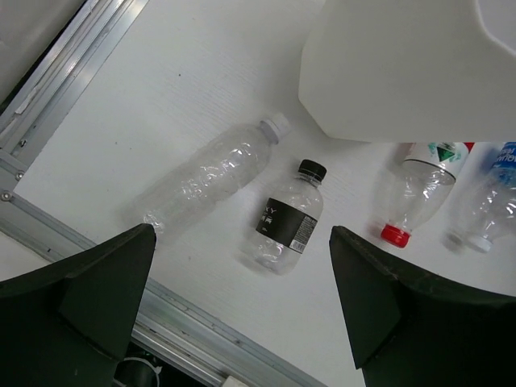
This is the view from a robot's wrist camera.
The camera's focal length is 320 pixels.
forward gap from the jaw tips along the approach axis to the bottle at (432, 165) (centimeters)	19.7
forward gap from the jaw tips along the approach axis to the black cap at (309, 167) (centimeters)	17.7
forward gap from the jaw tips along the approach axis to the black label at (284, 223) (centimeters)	11.5
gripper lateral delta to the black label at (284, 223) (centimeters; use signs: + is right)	4.0
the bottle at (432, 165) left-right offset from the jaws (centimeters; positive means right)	22.8
